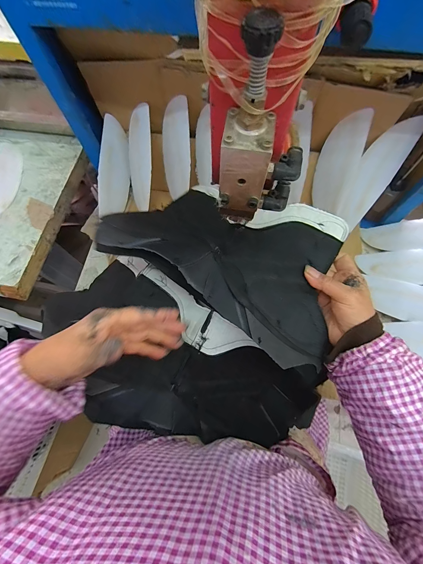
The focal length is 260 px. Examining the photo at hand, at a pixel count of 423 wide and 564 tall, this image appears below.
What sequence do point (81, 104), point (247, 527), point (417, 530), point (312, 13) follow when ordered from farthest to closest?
1. point (81, 104)
2. point (417, 530)
3. point (247, 527)
4. point (312, 13)

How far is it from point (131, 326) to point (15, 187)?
533mm

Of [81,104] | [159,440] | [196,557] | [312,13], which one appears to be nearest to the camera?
[312,13]

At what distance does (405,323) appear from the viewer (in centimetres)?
46.5

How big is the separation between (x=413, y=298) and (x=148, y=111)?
59.2 cm

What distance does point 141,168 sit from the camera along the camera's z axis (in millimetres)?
539

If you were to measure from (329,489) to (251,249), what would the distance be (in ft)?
1.29

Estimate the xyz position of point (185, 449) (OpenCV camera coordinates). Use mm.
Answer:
(-32, 206, 317)

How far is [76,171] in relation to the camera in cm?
61.5

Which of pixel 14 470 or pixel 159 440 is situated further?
pixel 159 440

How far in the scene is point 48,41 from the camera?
358mm

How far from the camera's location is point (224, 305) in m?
0.30

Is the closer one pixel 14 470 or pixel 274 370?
pixel 14 470

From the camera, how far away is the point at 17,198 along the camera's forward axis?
57.1 cm

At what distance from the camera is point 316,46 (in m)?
0.14

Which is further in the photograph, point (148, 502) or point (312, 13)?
point (148, 502)

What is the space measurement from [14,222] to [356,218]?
0.73m

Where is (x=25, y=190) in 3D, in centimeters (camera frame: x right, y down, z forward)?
(-41.9, -20.7, 57.8)

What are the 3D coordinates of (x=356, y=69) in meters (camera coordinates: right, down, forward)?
(0.171, -0.251, 0.304)

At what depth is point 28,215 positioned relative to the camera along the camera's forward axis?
55.7 cm

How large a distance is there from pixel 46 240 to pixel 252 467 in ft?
1.84

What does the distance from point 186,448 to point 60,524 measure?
151 mm

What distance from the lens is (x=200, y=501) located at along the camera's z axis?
0.22 m
